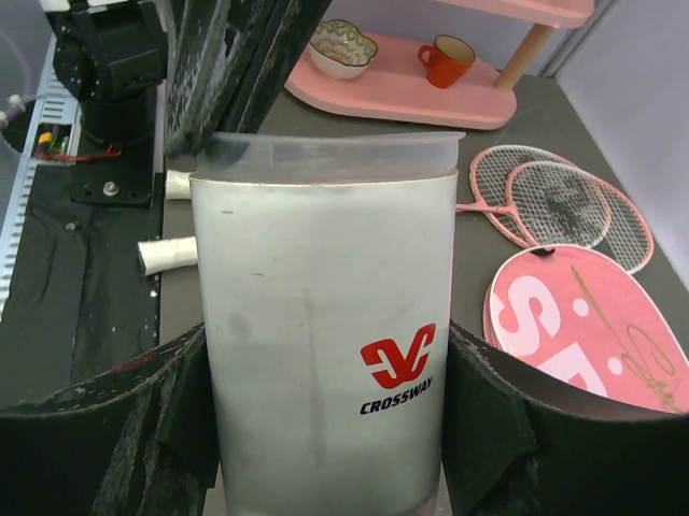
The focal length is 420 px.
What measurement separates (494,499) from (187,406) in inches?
2.64

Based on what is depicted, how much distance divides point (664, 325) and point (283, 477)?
56.9cm

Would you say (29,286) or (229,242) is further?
(29,286)

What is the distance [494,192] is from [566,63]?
0.47 metres

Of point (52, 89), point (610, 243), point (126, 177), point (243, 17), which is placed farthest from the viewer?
point (610, 243)

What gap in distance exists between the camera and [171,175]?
421 mm

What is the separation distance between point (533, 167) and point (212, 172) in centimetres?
63.6

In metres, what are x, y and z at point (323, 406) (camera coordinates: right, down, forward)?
(-0.004, 0.029, 0.085)

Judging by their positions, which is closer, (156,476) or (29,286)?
(156,476)

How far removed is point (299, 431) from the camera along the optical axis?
86mm

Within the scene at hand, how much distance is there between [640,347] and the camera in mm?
479

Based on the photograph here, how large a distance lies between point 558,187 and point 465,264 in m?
0.23

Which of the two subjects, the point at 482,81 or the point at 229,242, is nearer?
the point at 229,242

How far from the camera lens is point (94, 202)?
1.315 feet

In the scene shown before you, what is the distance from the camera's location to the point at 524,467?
0.230 feet

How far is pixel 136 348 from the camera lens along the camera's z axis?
1.146 ft

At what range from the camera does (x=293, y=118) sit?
1.802 feet

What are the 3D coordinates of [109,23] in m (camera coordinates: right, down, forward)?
(-0.187, -0.190, 0.331)

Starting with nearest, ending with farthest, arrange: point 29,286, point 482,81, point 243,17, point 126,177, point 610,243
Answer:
point 243,17 < point 29,286 < point 126,177 < point 610,243 < point 482,81

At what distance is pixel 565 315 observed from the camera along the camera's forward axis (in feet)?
1.55

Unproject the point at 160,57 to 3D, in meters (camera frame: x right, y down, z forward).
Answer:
(-0.161, -0.180, 0.367)

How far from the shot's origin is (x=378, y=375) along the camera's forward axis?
0.280ft

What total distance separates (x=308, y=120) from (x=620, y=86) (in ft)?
1.91
